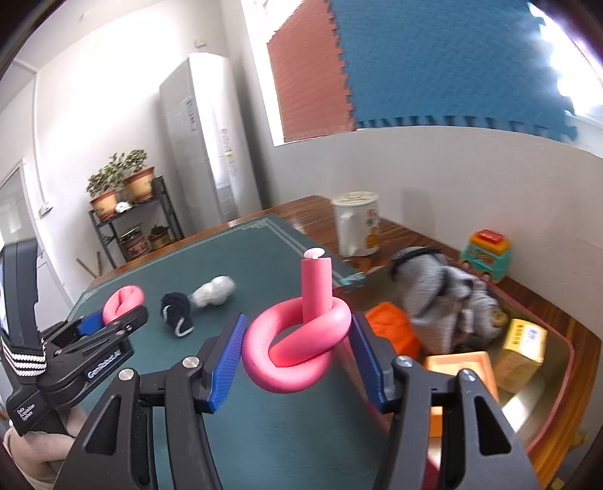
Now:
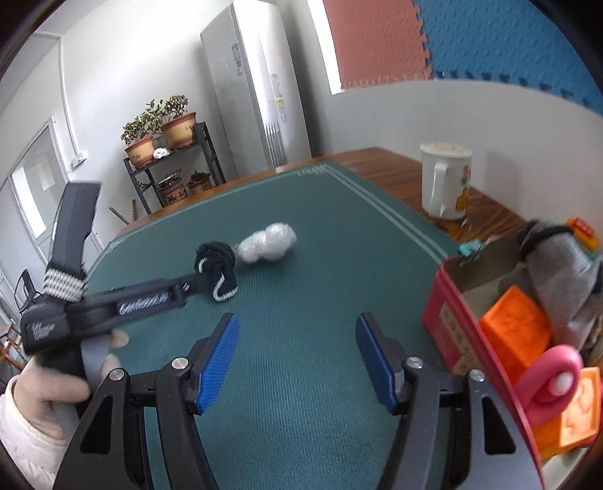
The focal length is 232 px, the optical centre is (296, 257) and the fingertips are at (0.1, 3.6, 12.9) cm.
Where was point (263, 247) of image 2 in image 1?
[209, 295]
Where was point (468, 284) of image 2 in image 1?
[365, 305]
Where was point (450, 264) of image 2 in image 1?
[337, 292]
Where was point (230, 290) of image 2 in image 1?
[188, 328]
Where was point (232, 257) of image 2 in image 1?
[188, 303]
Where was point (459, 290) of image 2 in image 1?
[351, 310]
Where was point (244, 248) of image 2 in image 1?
[196, 296]
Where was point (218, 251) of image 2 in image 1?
[177, 300]
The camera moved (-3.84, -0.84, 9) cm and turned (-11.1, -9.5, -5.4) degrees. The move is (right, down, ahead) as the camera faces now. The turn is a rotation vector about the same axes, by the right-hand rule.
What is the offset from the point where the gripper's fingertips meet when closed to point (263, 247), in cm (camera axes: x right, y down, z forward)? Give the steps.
In image 1: (209, 295)
Lens distortion: too large to triangulate
Depth ≈ 27.5 cm
Right of the camera = (x − centre x) × depth / focal length = (263 − 296) × 27.5 / 232 = -3.9 cm
Down from the camera = (y − centre y) × depth / focal length = (247 − 257) × 27.5 / 232 = -1.2 cm
Offset = (right, down, depth) − fingertips = (-3.9, -1.2, 27.5) − (0.1, 3.6, 12.9) = (-4.0, -4.8, 14.6) cm
Would closing now pinch that exact spot? no
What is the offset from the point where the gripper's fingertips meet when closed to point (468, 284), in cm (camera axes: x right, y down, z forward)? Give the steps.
In image 1: (365, 305)
Lens distortion: too large to triangulate
Depth ≈ 17.4 cm
Right of the camera ≈ 16.3 cm
Down from the camera ≈ 2.5 cm
Offset = (right, down, depth) − fingertips = (16.3, 2.5, 17.4) − (0.1, 3.6, 12.9) = (16.2, -1.1, 4.5) cm
Would closing now pinch that exact spot? no
